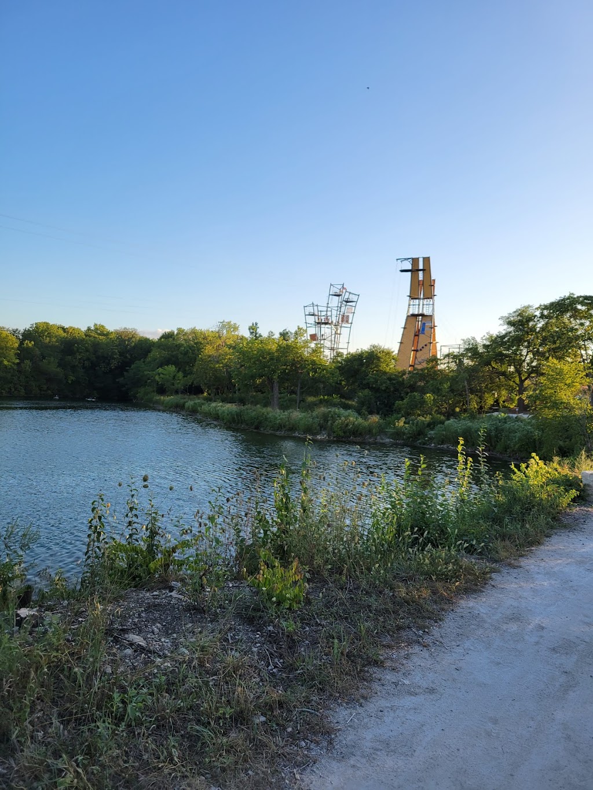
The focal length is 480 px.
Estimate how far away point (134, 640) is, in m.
3.65
